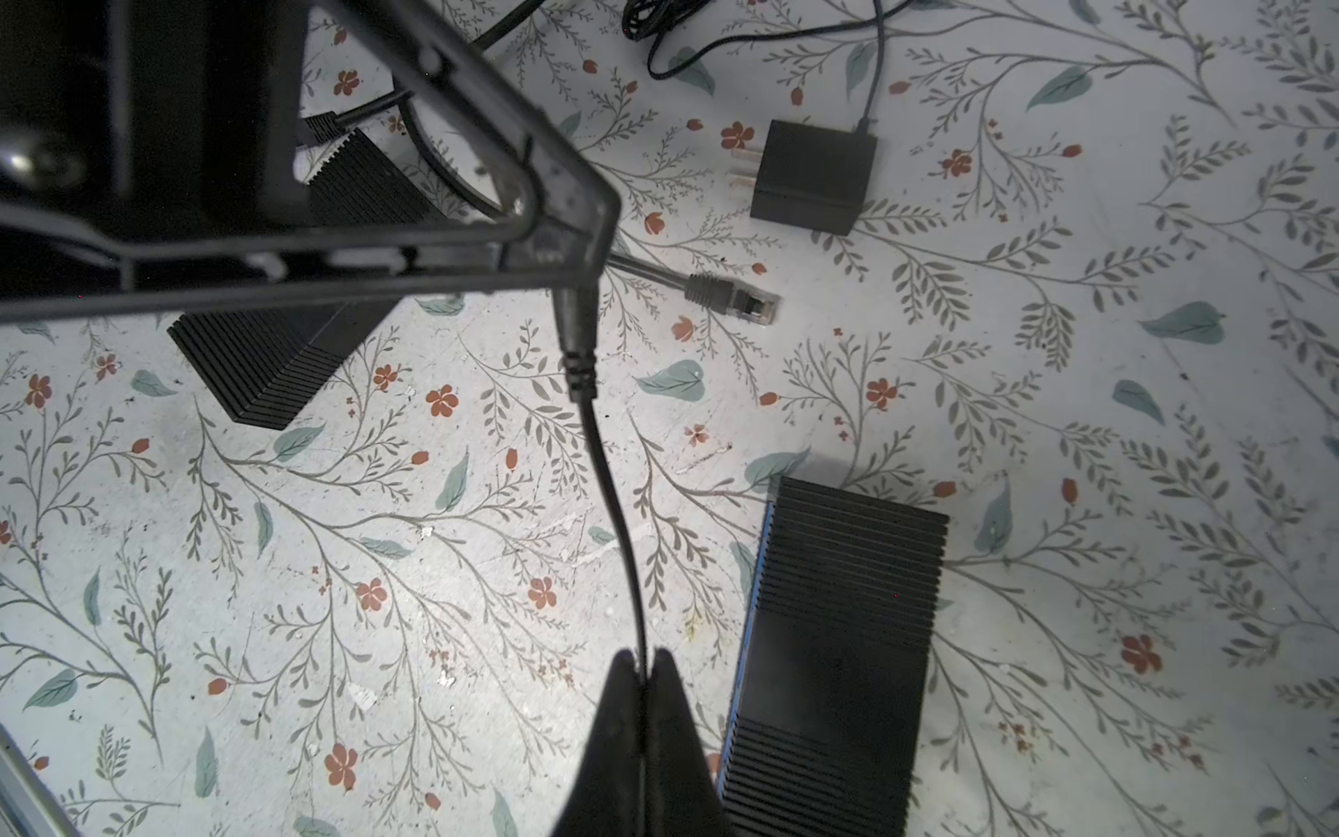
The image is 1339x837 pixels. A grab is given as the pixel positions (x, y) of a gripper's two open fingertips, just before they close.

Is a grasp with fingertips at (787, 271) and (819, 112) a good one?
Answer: Yes

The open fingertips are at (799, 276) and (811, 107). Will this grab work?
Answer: Yes

